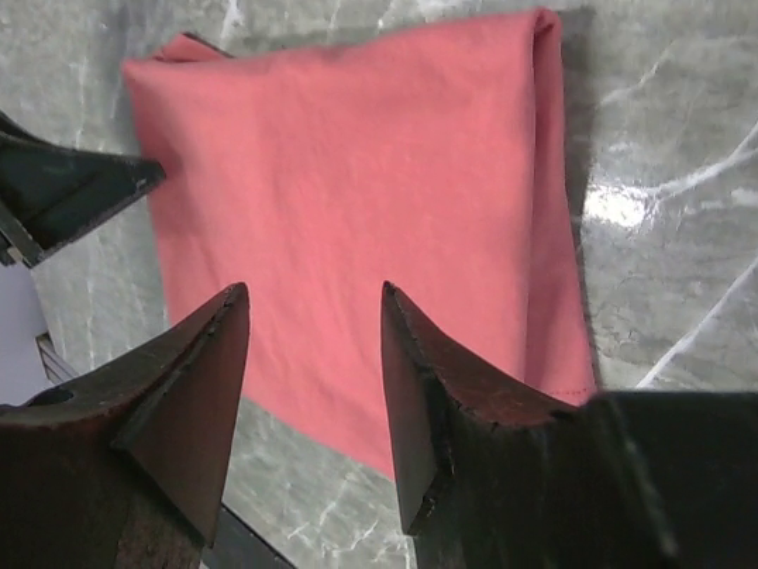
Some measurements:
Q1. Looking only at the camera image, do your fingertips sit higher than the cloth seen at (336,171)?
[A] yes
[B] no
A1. B

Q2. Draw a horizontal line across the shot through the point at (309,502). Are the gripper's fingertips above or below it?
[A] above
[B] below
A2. A

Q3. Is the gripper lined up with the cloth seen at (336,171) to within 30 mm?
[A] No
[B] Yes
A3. A

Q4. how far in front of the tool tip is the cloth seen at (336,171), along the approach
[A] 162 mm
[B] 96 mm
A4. B

